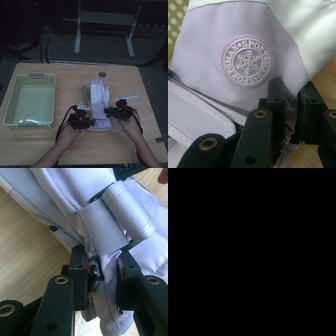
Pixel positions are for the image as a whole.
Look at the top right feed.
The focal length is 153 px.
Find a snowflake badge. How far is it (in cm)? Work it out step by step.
Location: (246, 62)
Endpoints: (230, 43), (264, 78)
Size in the image = √((264 − 230)² + (78 − 43)²) = 49 px
True size ≈ 2.9 cm
Distance from the camera = focal length × true size ÷ size in the image = 153 × 2.9 ÷ 49 = 9.1 cm
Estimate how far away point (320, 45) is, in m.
0.090
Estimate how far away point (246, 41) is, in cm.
8.7
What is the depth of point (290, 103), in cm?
10.2
